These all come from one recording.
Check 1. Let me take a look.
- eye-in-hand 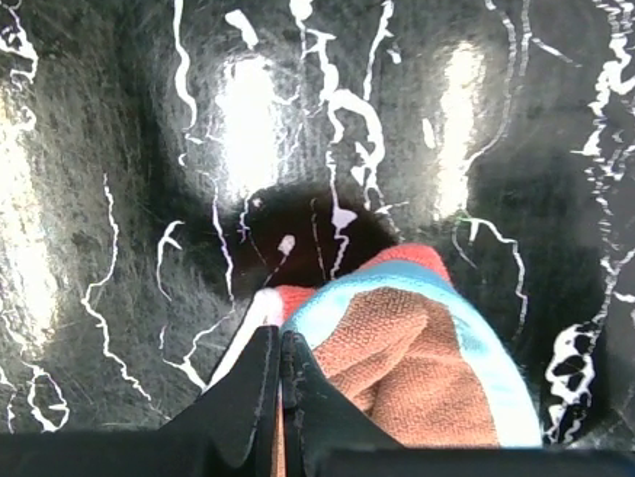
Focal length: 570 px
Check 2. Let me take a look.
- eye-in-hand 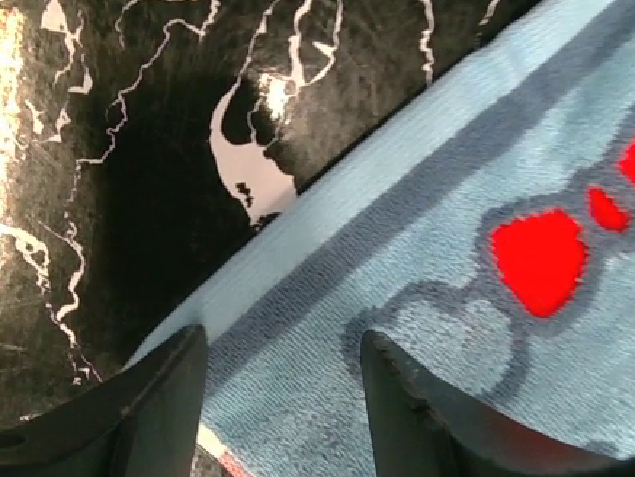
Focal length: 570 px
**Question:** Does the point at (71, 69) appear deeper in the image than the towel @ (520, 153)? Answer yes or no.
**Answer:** no

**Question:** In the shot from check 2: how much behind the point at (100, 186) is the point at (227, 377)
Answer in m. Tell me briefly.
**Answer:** Around 0.024 m, I think.

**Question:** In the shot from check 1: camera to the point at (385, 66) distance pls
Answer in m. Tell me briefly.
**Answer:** About 0.179 m.

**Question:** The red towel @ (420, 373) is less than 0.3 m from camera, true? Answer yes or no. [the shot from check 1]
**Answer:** yes

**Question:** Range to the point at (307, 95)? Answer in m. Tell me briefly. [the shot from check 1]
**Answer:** It's about 0.175 m away.

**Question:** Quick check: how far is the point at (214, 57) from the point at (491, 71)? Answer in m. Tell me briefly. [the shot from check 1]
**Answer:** Around 0.091 m.

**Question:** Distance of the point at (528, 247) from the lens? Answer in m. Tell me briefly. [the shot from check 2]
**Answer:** About 0.154 m from the camera.

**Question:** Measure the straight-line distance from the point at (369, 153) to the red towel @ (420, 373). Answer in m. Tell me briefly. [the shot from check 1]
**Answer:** Straight line: 0.075 m.

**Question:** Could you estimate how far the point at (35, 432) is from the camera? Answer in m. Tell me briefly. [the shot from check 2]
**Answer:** Its depth is about 0.074 m.

